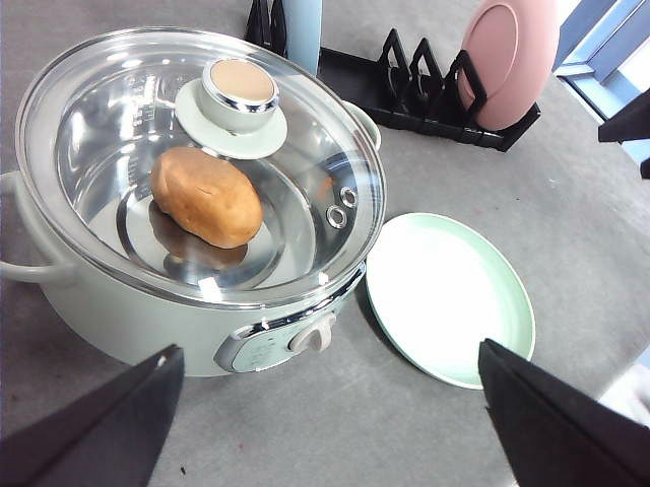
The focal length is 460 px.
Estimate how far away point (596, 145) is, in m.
0.862
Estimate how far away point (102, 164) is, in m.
0.354
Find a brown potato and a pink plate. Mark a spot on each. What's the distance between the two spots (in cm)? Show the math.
Brown potato: pixel (206, 196), depth ≈ 34.0 cm
Pink plate: pixel (506, 57), depth ≈ 59.9 cm
Difference across the image ≈ 37.5 cm
Depth difference = 59.9 - 34.0 = 25.9 cm
Straight-line distance = √(difference across the image² + depth difference²) = √(37.5² + 25.9²) = 45.6 cm
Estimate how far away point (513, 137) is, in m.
0.702
